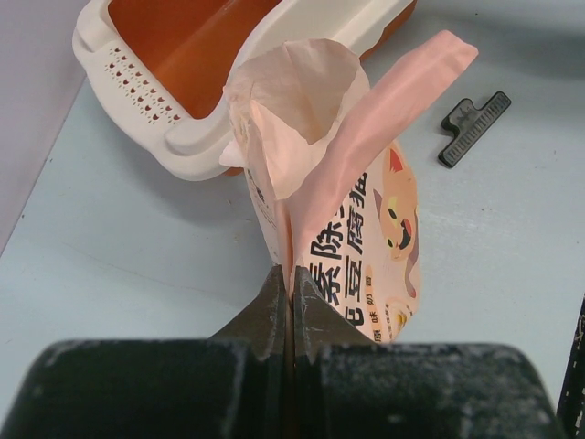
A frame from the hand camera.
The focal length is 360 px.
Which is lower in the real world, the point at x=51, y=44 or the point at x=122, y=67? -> the point at x=51, y=44
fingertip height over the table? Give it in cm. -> 25.9 centimeters
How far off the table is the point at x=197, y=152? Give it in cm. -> 11.7 centimeters
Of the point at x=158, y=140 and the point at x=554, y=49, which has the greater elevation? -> the point at x=158, y=140
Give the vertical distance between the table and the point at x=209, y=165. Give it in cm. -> 11.1 centimeters
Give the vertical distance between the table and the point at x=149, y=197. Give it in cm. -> 0.0 centimeters
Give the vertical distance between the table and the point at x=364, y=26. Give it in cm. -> 11.4 centimeters
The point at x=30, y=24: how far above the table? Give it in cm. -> 8.2 centimeters
